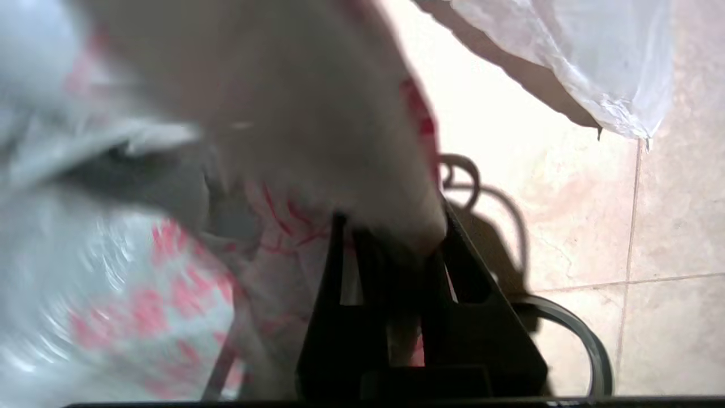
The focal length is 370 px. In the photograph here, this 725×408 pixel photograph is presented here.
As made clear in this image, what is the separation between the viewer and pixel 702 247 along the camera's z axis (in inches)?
15.02

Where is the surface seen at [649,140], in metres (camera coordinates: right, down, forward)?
(0.281, -0.060, 0.350)

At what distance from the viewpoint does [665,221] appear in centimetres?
37.4

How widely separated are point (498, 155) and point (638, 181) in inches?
5.80

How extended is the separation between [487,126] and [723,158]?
23.8cm

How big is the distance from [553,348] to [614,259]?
122mm

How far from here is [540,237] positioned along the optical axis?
37.9 centimetres

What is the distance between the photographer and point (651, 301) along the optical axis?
1.312 ft

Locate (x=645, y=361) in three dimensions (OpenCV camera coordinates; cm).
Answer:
(33.6, 18.8, 42.2)

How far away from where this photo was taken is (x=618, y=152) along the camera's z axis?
1.160ft

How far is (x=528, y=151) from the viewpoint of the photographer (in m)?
0.354

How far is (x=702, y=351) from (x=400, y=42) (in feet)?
1.603

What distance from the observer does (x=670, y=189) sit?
36.4cm

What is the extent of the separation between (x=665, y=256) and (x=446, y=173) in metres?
0.259

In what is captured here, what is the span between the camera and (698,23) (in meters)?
0.318

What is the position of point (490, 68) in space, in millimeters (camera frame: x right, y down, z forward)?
(118, -123, 333)

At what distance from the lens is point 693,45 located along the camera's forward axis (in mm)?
324

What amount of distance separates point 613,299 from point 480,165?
0.222 meters
